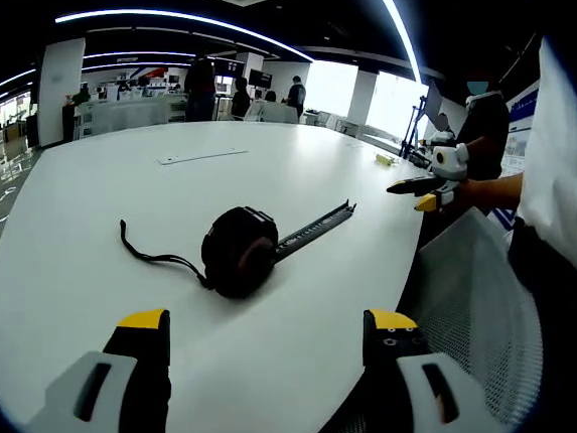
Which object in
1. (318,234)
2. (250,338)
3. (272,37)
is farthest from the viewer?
(272,37)

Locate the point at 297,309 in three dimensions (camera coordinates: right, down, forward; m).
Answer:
(0.011, 0.103, 0.221)

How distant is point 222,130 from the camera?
92.2cm

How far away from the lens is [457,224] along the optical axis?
0.316 m

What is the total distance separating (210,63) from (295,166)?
2.738 m

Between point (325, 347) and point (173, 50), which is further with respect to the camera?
point (173, 50)

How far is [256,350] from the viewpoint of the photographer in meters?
0.168

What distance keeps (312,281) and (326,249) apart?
0.253ft

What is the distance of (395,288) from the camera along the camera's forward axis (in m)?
0.278

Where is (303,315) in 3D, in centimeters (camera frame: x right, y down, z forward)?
(1.8, 10.9, 21.5)

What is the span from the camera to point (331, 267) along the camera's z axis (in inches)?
11.53

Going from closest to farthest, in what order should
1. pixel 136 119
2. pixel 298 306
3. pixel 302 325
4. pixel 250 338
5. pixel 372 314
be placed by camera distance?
pixel 372 314
pixel 250 338
pixel 302 325
pixel 298 306
pixel 136 119

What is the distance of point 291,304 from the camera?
22.5 cm

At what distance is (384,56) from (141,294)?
6318 mm

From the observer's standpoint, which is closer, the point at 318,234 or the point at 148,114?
the point at 318,234

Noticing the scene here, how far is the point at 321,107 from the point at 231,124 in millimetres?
5768

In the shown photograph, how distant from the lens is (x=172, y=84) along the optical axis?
15.613 ft

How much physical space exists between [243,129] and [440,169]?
949mm

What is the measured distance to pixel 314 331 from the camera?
20.0 centimetres

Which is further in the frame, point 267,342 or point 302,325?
point 302,325

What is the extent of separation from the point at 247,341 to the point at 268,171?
0.449m

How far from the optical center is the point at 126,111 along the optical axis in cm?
74.9

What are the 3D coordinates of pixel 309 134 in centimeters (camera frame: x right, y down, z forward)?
(14.5, -54.4, 133.5)
